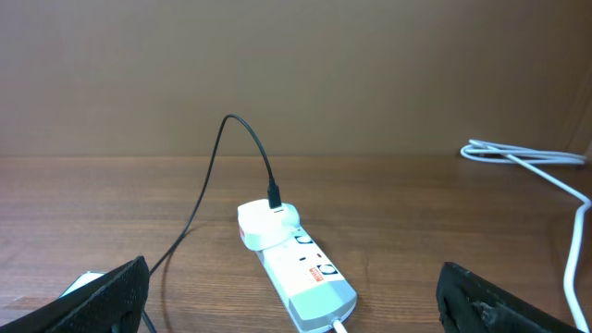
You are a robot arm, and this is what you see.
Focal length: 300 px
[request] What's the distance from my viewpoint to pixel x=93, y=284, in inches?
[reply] About 2.9 in.
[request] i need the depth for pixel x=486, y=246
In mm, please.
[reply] About 376 mm.
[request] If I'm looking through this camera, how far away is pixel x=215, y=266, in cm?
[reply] About 35.7 cm.
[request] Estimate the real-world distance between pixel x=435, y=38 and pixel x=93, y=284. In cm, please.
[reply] About 61.5 cm.
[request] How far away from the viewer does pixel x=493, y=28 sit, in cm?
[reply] About 52.6 cm.
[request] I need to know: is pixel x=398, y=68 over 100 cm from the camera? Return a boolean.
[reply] False
